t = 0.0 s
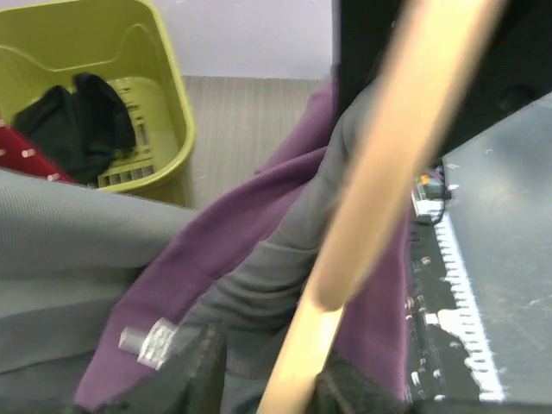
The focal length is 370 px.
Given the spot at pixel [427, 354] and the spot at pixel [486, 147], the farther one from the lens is the spot at pixel [486, 147].
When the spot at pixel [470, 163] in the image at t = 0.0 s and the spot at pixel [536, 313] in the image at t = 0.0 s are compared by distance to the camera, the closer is the spot at pixel [536, 313] in the image at t = 0.0 s.
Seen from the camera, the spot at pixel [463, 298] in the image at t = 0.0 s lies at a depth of 46.4 cm.
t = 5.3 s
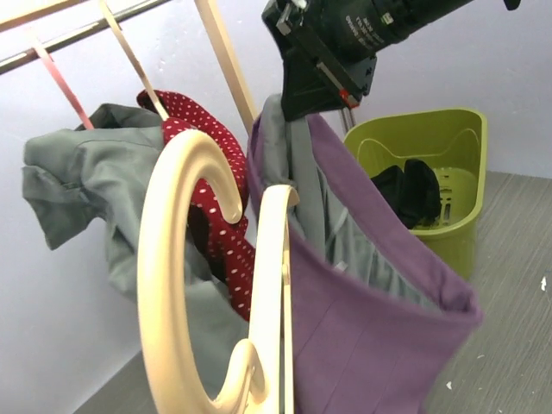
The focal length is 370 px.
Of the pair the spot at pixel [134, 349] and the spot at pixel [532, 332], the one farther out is the spot at pixel [134, 349].
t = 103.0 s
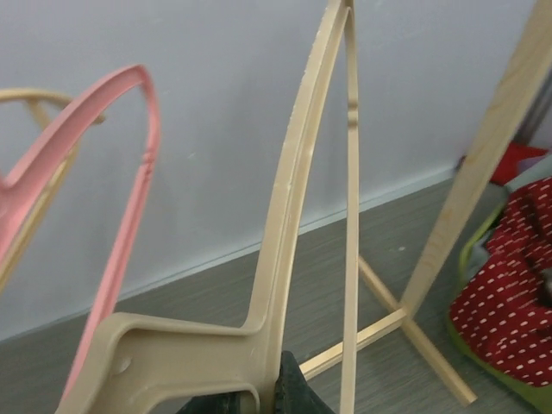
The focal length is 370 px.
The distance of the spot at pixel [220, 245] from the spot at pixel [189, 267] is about 6.0 cm.
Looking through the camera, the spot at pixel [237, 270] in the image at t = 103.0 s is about 57.9 cm away.
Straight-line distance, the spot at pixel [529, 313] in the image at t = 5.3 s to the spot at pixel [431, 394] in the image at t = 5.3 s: 15.2 cm.
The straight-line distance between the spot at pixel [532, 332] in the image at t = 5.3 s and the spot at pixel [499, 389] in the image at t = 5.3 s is 7.8 cm.
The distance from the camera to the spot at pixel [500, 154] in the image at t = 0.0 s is 56.1 cm.
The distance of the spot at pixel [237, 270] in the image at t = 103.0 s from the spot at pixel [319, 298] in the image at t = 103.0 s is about 13.2 cm.
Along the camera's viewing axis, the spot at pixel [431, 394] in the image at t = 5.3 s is 44.6 cm out.
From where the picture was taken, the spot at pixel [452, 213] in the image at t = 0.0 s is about 51.6 cm away.
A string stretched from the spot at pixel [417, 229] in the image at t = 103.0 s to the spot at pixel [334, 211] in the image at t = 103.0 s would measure 13.5 cm.
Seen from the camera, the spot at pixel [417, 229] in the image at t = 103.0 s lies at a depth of 60.1 cm.
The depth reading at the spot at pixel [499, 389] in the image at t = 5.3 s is 42.8 cm.
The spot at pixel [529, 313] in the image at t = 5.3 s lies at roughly 45.0 cm from the camera.
